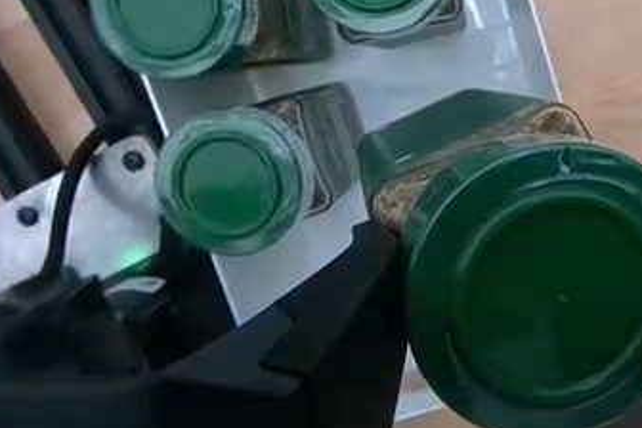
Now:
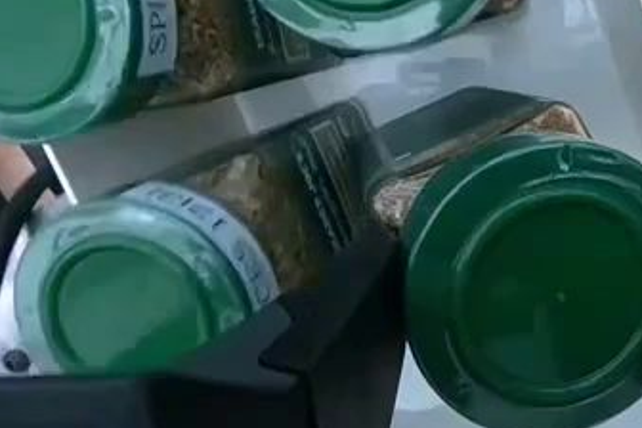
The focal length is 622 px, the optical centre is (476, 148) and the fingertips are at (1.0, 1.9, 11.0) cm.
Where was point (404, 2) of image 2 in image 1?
[395, 8]
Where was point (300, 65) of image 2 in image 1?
[310, 54]
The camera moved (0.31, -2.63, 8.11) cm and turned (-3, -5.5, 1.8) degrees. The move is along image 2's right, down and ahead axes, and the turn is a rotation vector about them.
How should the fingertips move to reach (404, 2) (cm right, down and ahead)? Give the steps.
Match in image 1: (395, 8)
Lens distortion: small
Without the rotation = (395, 8) rotated by (3, 5.5, -1.8) degrees = (450, -24)
Shift in x = 450 − 404 = 46 px
Pixels from centre = 450 − 476 = -26 px
Depth = (focal length × move right − pixels from centre × move ahead) / shift = (622 × 0.31 − (-26) × 8.11) / 46 = (192.82 − (-210.86)) / 46 = 403.68 / 46 = 8.8 cm
Right of the camera = (x − centre x) × depth / focal length = (404 − 476) × 8.8 / 622 = -1.0 cm
Down from the camera = (y − centre y) × depth / focal length = (2 − 148) × 8.8 / 622 = -2.1 cm
From the fingertips = (right, down, depth) − fingertips = (-1.0, -2.1, 8.8) − (1.0, 1.9, 11.0) = (-2.0, -4.0, -2.2) cm
Between the fingers? no
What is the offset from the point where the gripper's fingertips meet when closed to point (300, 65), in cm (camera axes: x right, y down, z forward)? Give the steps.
Match in image 1: (310, 54)
Lens distortion: small
Without the rotation = (310, 54) rotated by (3, 5.5, -1.8) degrees = (368, 27)
Shift in x = 368 − 300 = 68 px
Pixels from centre = 368 − 476 = -108 px
Depth = (focal length × move right − pixels from centre × move ahead) / shift = (622 × 0.31 − (-108) × 8.11) / 68 = (192.82 − (-875.88)) / 68 = 1068.7 / 68 = 15.7 cm
Right of the camera = (x − centre x) × depth / focal length = (300 − 476) × 15.7 / 622 = -4.4 cm
Down from the camera = (y − centre y) × depth / focal length = (65 − 148) × 15.7 / 622 = -2.1 cm
From the fingertips = (right, down, depth) − fingertips = (-4.4, -2.1, 15.7) − (1.0, 1.9, 11.0) = (-5.4, -4.0, 4.7) cm
Between the fingers? no
